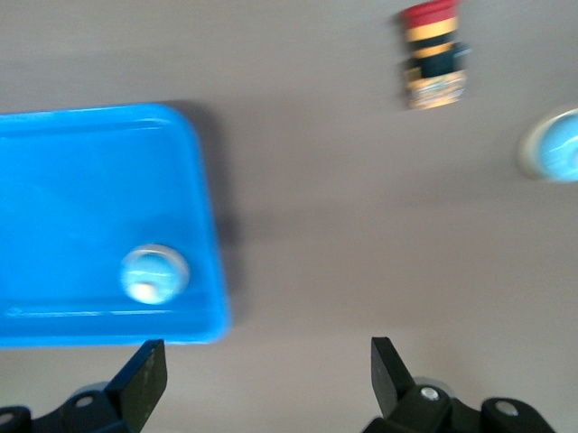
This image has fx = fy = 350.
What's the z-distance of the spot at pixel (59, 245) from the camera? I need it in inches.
15.3
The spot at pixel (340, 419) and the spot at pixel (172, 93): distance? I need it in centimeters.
46.6
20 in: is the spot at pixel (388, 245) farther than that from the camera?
no
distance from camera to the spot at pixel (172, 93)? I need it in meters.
0.315
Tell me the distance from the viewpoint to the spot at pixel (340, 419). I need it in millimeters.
486
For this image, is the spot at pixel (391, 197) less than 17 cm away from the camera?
no
